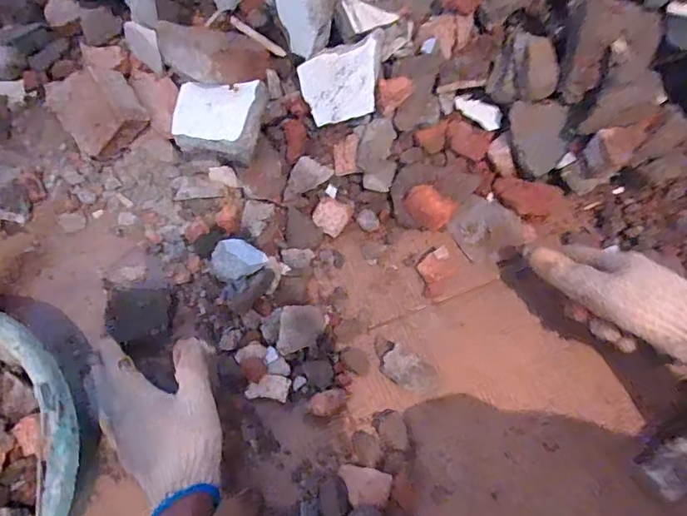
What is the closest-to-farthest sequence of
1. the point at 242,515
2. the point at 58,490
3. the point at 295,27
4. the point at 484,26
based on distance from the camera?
the point at 58,490 < the point at 242,515 < the point at 295,27 < the point at 484,26

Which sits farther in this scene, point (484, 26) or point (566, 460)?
point (484, 26)

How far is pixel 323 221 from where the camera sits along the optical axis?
0.581 meters

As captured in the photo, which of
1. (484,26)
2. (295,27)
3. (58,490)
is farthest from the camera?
(484,26)

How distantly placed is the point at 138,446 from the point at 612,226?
0.582 meters

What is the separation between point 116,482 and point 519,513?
41.2 cm

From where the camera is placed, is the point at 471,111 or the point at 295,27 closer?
the point at 295,27

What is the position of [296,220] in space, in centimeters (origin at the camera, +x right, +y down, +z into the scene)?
(-5.7, -4.5, 57.8)

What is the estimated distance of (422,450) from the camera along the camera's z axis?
49.9 cm

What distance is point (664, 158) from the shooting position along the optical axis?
1.834 ft

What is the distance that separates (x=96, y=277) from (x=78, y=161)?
15.5cm

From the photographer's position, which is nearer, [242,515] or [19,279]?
[242,515]

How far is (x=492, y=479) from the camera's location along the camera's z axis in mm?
494

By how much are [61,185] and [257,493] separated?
0.438 m

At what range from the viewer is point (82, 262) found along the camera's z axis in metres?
0.579

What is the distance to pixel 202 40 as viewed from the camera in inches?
19.81

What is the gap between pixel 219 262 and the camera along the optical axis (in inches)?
21.39

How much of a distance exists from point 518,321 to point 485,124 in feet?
0.819

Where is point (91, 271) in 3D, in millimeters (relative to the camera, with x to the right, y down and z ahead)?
(-303, 17, 575)

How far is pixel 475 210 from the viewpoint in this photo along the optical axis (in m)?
0.602

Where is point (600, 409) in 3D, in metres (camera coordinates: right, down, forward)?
(0.281, 0.166, 0.523)

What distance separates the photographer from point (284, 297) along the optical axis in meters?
0.560

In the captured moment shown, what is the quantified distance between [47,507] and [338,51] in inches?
19.74
